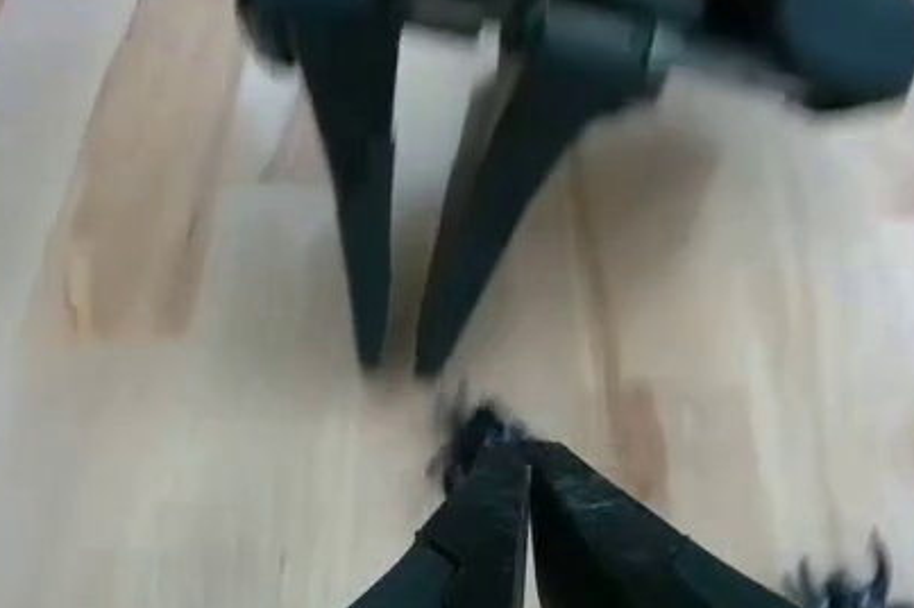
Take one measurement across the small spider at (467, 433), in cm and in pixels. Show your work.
Real span ≈ 2.0 cm
Edge pixels: (429, 466), (498, 407)
Span in pixels = √((498 − 429)² + (466 − 407)²) = 91 px
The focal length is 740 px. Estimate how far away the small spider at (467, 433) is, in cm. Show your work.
Distance from the camera = focal length × real span ÷ span in pixels = 740 × 2.0 ÷ 91 = 16.3 cm
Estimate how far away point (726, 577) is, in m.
0.067
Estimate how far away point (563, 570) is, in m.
0.085
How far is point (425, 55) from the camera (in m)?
0.227
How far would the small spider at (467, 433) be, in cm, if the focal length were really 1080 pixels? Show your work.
Distance from the camera = focal length × real span ÷ span in pixels = 1080 × 2.0 ÷ 91 = 23.7 cm
